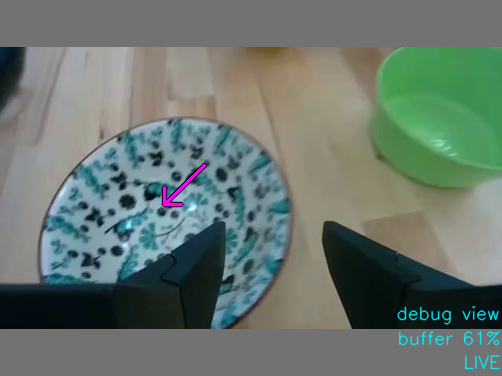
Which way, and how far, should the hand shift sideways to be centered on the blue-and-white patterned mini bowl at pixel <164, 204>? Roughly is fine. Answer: Left: 70 millimetres
